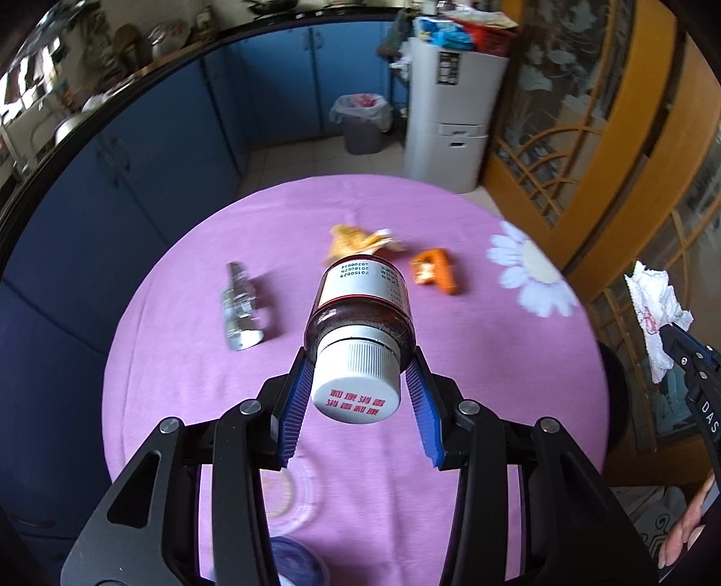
the orange peel at x=435, y=270 compared to the white cap at x=355, y=383, nearer:
white cap
estimated depth of the yellow wrapper at x=360, y=243 (centimetres):
25.7
the brown bottle at x=360, y=310 depth value (centimetres):
9.4
point x=265, y=286-to-grey bin at x=362, y=121 depth gap (centimetres):
91.8
greater camera distance (point x=574, y=281, the desk at x=180, y=360):
point x=574, y=281
